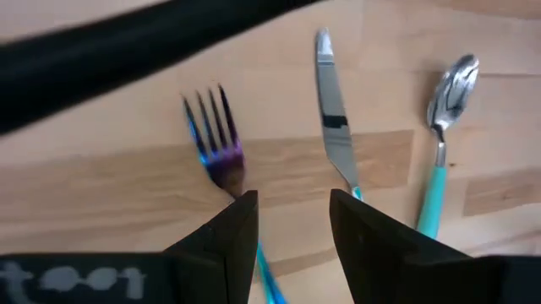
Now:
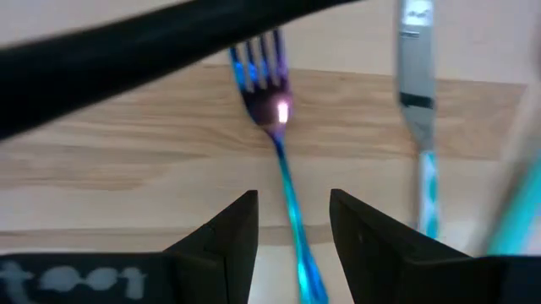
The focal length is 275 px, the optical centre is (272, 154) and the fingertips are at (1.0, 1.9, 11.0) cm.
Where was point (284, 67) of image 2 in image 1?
[236, 135]
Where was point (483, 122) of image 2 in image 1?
[390, 160]
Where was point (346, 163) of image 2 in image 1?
[294, 207]
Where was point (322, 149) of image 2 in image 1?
[273, 199]
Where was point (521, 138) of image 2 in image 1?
[417, 166]
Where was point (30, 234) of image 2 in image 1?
out of view
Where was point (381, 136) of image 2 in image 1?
[316, 182]
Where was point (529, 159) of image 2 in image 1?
[427, 180]
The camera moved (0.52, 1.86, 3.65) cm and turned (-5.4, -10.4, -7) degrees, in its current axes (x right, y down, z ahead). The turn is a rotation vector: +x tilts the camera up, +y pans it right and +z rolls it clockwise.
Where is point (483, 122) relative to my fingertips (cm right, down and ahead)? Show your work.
Same point in image 1: (390, 160)
Lens distortion: small
With the camera's turn undone = (390, 160) rotated by (5.4, 10.4, 7) degrees = (455, 152)
Shift in y = 152 - 122 = 30 px
Pixels from centre = 152 - 154 = -2 px
Depth = (focal length · move down - pixels from centre · move ahead) / shift = (275 · 1.86 - (-2) · 3.65) / 30 = (511.5 - (-7.3)) / 30 = 518.8 / 30 = 17.3 cm
Right of the camera ≈ 13.5 cm
Down from the camera ≈ -2.0 cm
Offset = (right, down, depth) - fingertips = (13.5, -2.0, 17.3) - (1.0, 1.9, 11.0) = (12.5, -3.9, 6.3) cm
If I closed now, would that point be between the fingertips? no
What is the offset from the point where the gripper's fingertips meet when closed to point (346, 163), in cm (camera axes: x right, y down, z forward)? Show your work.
Same point in image 1: (294, 207)
Lens distortion: small
With the camera's turn undone = (294, 207) rotated by (5.4, 10.4, 7) degrees = (340, 187)
Shift in y = 187 - 163 = 24 px
Pixels from centre = 187 - 154 = 33 px
Depth = (focal length · move down - pixels from centre · move ahead) / shift = (275 · 1.86 - 33 · 3.65) / 24 = (511.5 - 120.45) / 24 = 391.05 / 24 = 16.3 cm
Right of the camera = (x - centre x) · depth / focal length = (346 - 272) · 16.3 / 275 = 4.4 cm
Down from the camera = (y - centre y) · depth / focal length = (163 - 154) · 16.3 / 275 = 0.5 cm
Offset = (right, down, depth) - fingertips = (4.4, 0.5, 16.3) - (1.0, 1.9, 11.0) = (3.4, -1.4, 5.3) cm
If I closed now, would that point be between the fingertips? no
